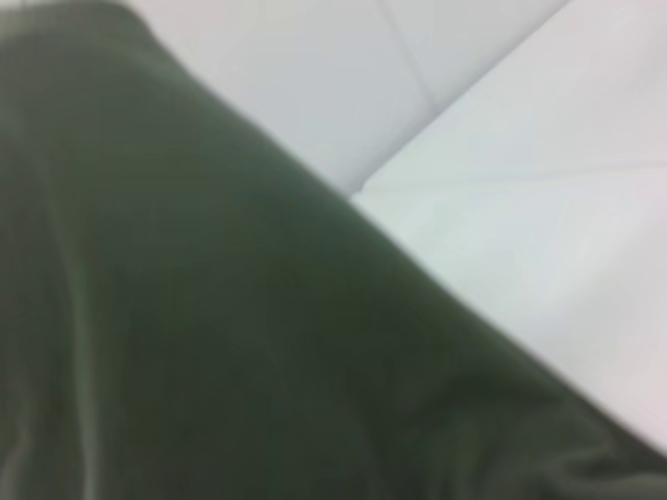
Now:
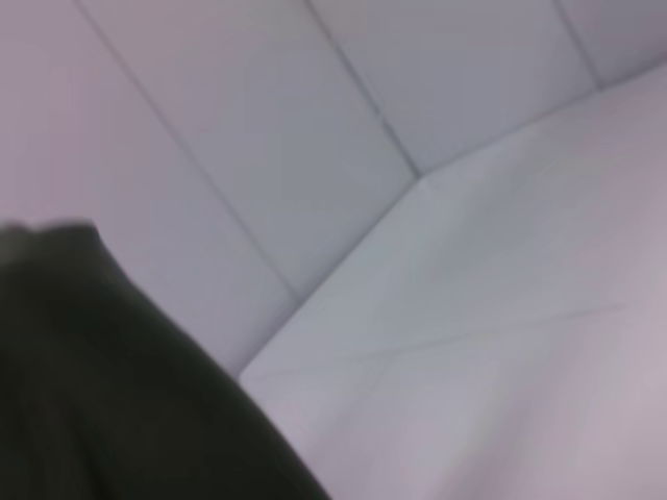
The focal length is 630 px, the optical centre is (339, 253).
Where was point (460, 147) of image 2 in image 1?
out of view
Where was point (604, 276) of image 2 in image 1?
out of view
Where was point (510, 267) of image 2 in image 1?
out of view
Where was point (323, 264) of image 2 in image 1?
[464, 72]
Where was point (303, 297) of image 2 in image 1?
[437, 108]
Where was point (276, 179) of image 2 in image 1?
out of view
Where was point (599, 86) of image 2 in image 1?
out of view
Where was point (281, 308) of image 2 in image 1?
[411, 119]
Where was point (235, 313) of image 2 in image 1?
[360, 117]
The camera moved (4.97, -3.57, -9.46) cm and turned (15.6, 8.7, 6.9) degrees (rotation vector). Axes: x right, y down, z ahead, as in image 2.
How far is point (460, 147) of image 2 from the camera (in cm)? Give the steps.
Match in image 1: out of view, so can't triangulate
Depth by eye ≈ 123.1 cm
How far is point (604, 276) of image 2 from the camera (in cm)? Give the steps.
Match in image 1: out of view, so can't triangulate
Depth by eye ≈ 52.5 cm
